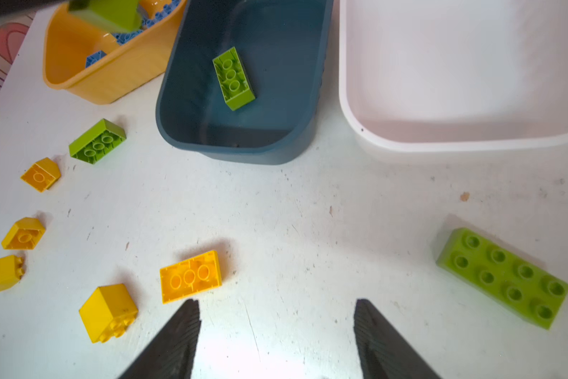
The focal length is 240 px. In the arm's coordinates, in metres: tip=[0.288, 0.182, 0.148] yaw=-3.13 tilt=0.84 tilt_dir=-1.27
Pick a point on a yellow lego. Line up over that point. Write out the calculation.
Yellow lego: pixel (190, 276)
Going straight down, the gripper lands at: (317, 285)
Gap right in the image ≈ -0.122 m
Gap up in the image ≈ 0.007 m
Image right, in the arm's axes = (cos(yaw), sin(yaw)) = (cos(-3.13), sin(-3.13)) = (-1.000, -0.012)
Image up, in the arm's axes = (-sin(yaw), cos(yaw)) = (0.012, -1.000)
Move = gap right × image right + gap up × image up = -0.122 × (-1.000, -0.012) + 0.007 × (0.012, -1.000) = (0.122, -0.006) m
New position = tip + move = (0.288, 0.182) + (0.122, -0.006) = (0.410, 0.176) m
Length of the move = √(0.122² + (-0.006)²) = 0.122 m
Already lined up (within 0.02 m)? 0.122 ≥ 0.02, so no
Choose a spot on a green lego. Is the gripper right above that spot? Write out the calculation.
Green lego: pixel (503, 278)
Going straight down, the gripper lands at: (317, 285)
Gap right in the image ≈ 0.131 m
Gap up in the image ≈ 0.006 m
Image right, in the arm's axes = (cos(yaw), sin(yaw)) = (cos(-3.13), sin(-3.13)) = (-1.000, -0.012)
Image up, in the arm's axes = (-sin(yaw), cos(yaw)) = (0.012, -1.000)
Move = gap right × image right + gap up × image up = 0.131 × (-1.000, -0.012) + 0.006 × (0.012, -1.000) = (-0.131, -0.008) m
New position = tip + move = (0.288, 0.182) + (-0.131, -0.008) = (0.157, 0.174) m
Length of the move = √((-0.131)² + (-0.008)²) = 0.131 m
Lined up (within 0.02 m)? 0.131 ≥ 0.02, so no
